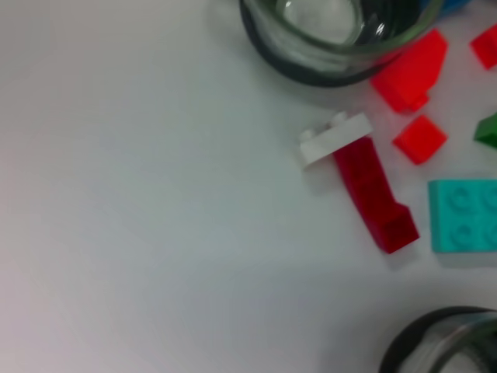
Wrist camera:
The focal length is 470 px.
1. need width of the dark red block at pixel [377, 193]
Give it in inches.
0.6 inches.
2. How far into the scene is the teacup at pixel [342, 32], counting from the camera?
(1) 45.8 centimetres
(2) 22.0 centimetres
(2)
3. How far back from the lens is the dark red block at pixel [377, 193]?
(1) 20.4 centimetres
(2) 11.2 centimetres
(1)
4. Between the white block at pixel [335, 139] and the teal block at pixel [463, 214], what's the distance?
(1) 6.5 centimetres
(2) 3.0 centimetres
(1)
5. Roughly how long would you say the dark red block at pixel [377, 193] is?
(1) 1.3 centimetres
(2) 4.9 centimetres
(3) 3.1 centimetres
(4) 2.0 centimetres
(2)
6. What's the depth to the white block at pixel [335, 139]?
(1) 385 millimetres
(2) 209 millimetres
(2)
